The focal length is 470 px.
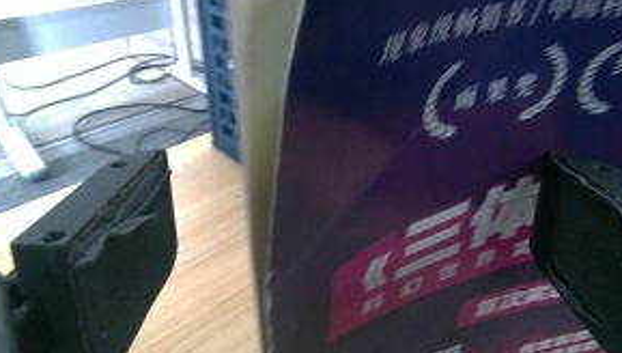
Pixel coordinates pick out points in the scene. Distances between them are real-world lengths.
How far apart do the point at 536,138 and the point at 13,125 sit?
191.9cm

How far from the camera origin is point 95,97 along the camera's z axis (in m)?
1.93

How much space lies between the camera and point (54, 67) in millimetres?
2003

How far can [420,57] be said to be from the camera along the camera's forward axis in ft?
0.30

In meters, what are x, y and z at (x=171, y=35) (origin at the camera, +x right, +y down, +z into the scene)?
(-0.660, -0.667, 2.235)

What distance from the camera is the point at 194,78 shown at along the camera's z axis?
208.4cm

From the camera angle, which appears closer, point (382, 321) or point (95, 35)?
point (382, 321)

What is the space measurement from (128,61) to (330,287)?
2298 millimetres

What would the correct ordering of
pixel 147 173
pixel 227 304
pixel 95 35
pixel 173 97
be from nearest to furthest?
1. pixel 147 173
2. pixel 227 304
3. pixel 95 35
4. pixel 173 97

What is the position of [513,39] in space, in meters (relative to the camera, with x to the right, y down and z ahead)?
(0.043, -0.029, 0.098)

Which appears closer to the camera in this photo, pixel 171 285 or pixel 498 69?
pixel 498 69

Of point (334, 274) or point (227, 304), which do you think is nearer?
point (334, 274)

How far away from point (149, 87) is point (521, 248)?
206.2cm

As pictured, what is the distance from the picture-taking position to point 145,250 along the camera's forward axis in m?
0.08

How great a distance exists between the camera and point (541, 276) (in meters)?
0.13

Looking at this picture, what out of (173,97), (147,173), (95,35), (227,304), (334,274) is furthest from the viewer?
(173,97)

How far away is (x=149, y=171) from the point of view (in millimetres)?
92

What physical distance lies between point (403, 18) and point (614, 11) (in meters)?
0.05

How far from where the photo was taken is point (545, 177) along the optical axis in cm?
9.8

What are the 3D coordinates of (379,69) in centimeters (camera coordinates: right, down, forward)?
(1.3, -2.0, 8.9)

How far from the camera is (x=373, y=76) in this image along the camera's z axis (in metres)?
0.09

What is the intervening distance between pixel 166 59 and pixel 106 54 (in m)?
0.26

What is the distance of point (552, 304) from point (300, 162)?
0.10 m
